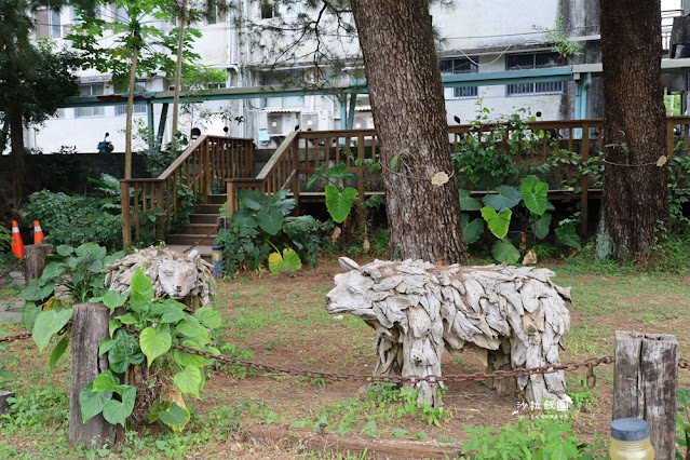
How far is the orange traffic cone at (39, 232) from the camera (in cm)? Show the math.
Endpoints: (37, 220), (38, 244)
True size ≈ 28.5 cm
Size in pixels = √((38 - 37)² + (244 - 220)²) = 24 px
Focal length ≈ 680 px
Depth = focal length · true size / size in pixels = 680 · 28.5 / 24 = 807.5 cm
